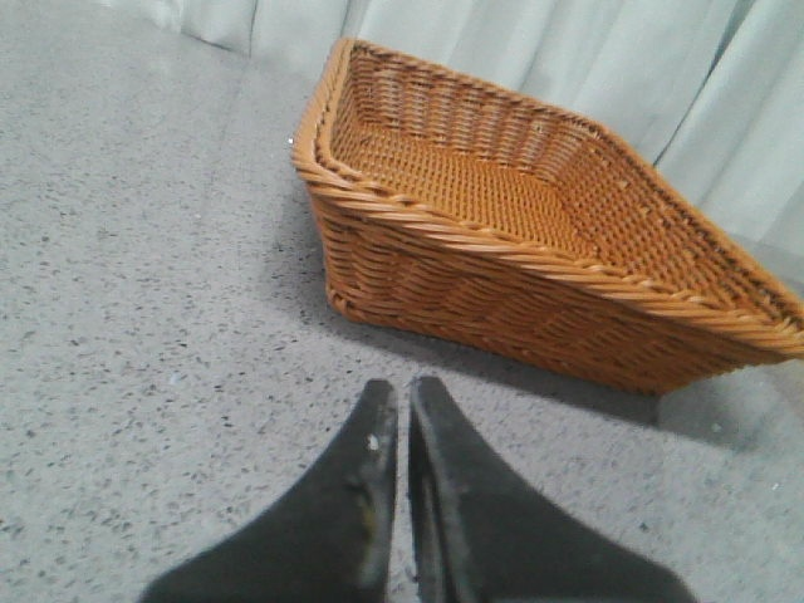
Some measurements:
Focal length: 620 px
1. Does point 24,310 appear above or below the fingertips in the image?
In the image, point 24,310 is above the fingertips.
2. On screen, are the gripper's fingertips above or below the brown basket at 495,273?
In the frame, the gripper's fingertips are below the brown basket at 495,273.
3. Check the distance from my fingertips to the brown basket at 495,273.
4.9 in away.
